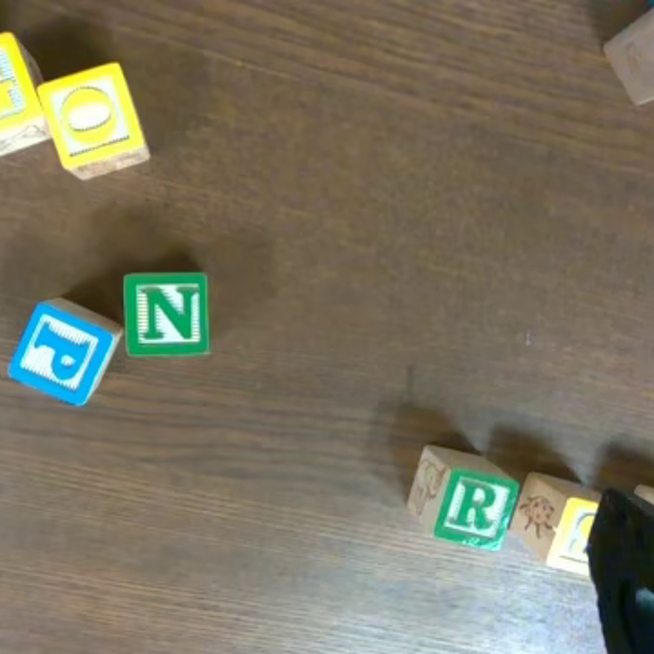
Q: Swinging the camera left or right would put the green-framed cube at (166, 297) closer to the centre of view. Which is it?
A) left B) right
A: A
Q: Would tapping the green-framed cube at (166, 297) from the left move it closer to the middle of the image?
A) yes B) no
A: A
